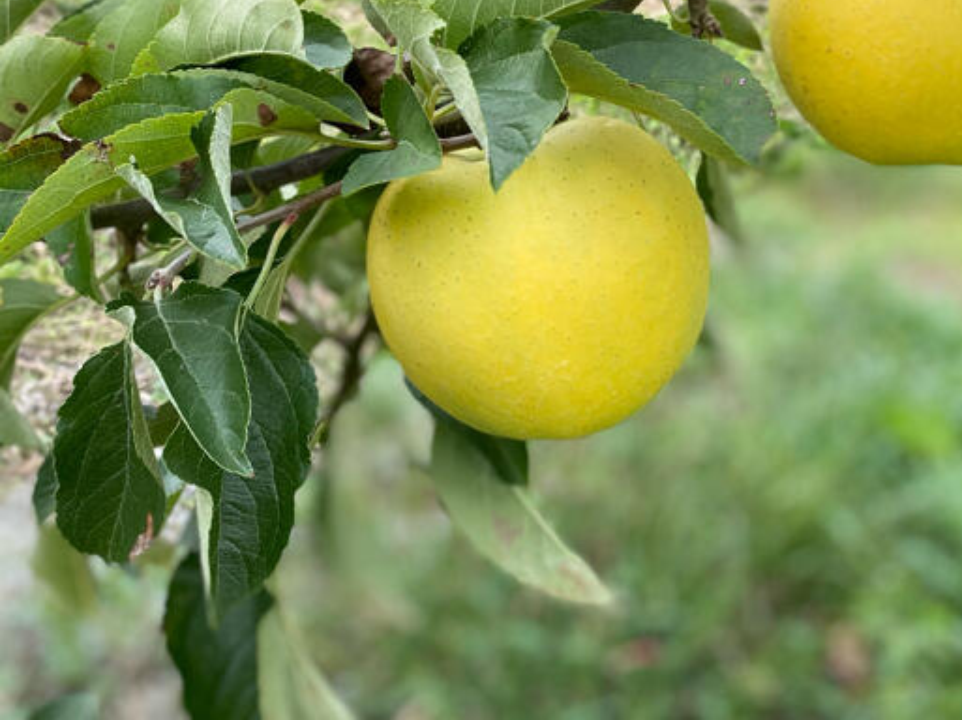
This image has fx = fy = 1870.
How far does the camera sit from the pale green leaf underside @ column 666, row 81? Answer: 45.6cm, roughly.
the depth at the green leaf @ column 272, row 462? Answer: Approximately 45.8cm.
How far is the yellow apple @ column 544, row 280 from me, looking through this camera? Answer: Somewhere near 46.3cm.
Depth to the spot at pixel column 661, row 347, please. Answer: It's roughly 48.9cm from the lens.
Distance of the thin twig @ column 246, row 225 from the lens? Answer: That's 47.3cm.
